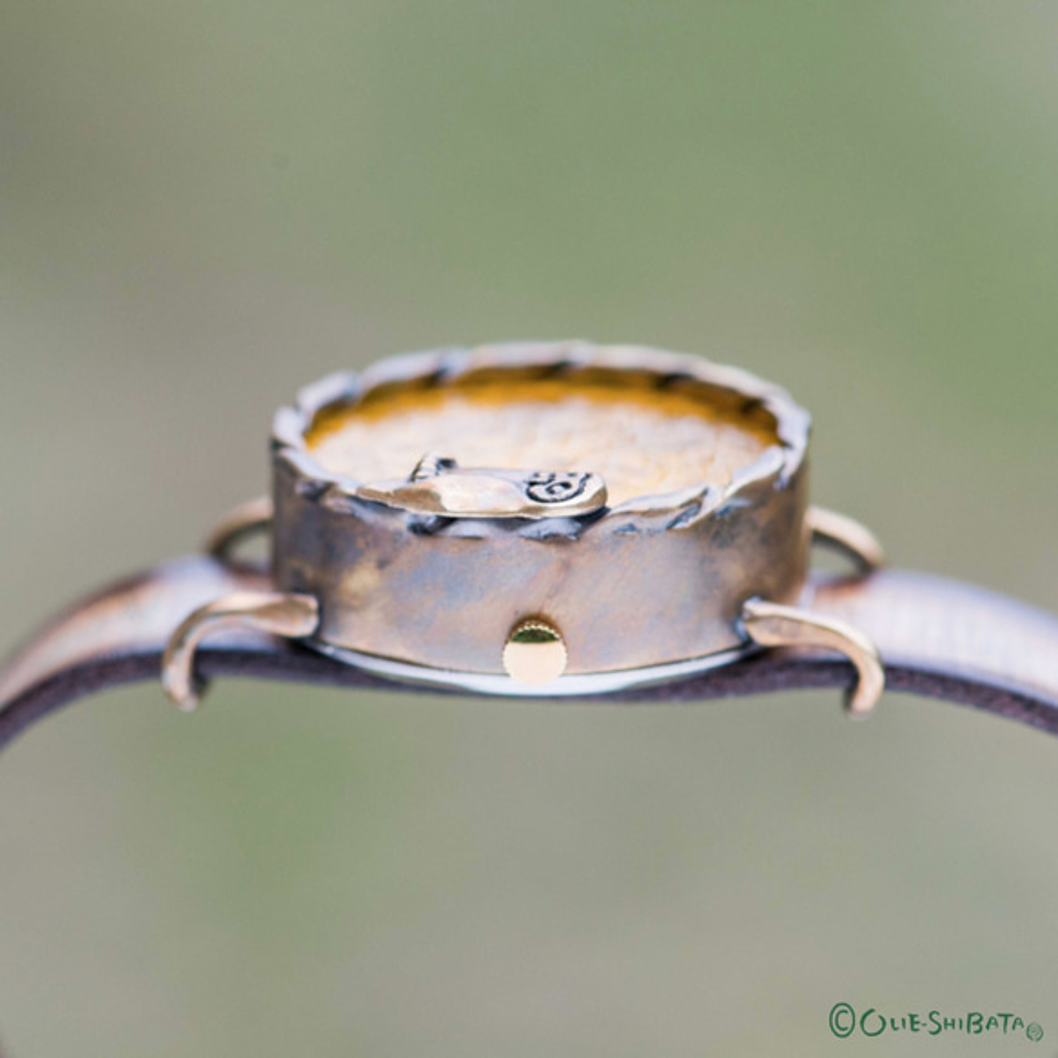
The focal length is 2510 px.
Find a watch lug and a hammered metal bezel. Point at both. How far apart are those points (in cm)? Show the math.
Watch lug: pixel (231, 617), depth ≈ 14.0 cm
Hammered metal bezel: pixel (556, 367), depth ≈ 15.6 cm
Gap across the image ≈ 2.4 cm
Depth gap = 15.6 - 14.0 = 1.6 cm
Straight-line distance = sqrt(gap across the image^2 + depth gap^2) = sqrt(2.4^2 + 1.6^2) = 2.9 cm
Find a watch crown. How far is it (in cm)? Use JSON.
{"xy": [534, 652], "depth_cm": 13.6}
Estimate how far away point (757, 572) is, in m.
0.139
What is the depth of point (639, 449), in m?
0.148
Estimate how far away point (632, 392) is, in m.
0.155
